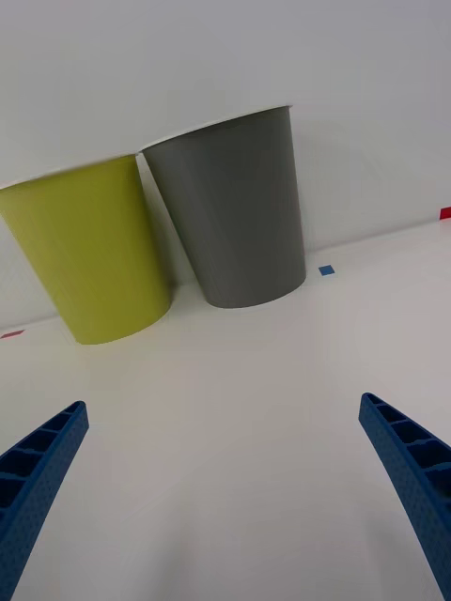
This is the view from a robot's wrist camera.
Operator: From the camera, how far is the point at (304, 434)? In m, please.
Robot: 0.264 m
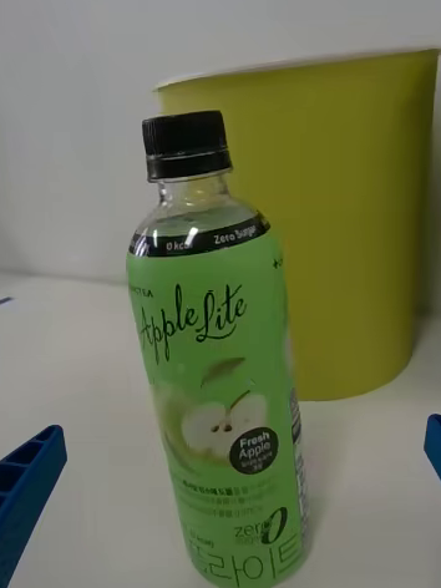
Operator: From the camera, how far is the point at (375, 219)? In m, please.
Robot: 0.307 m
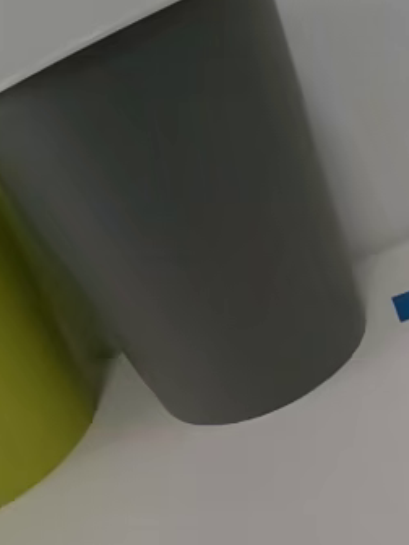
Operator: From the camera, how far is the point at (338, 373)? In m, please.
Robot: 0.390 m
